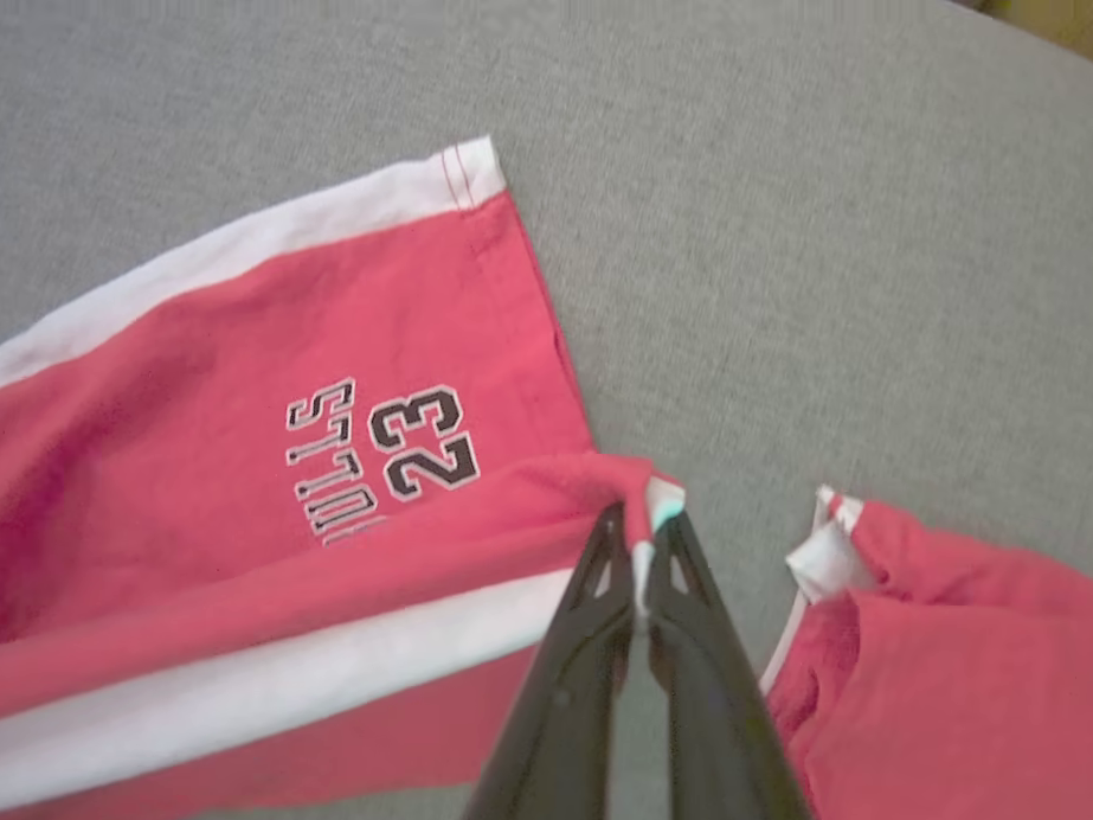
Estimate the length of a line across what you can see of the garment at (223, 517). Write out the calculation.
Actual size: about 19.8 cm
Edges: (137, 269), (322, 799)
Size in pixels = sqrt((322 - 137)^2 + (799 - 269)^2) = 561 px
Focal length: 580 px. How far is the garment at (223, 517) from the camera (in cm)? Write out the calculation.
Distance from the camera = focal length * actual size / size in pixels = 580 * 19.8 / 561 = 20.5 cm
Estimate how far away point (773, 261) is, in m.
0.213
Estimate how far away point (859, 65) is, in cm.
22.3
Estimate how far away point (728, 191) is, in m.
0.214
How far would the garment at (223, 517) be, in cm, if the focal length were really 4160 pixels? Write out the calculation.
Distance from the camera = focal length * actual size / size in pixels = 4160 * 19.8 / 561 = 146.8 cm
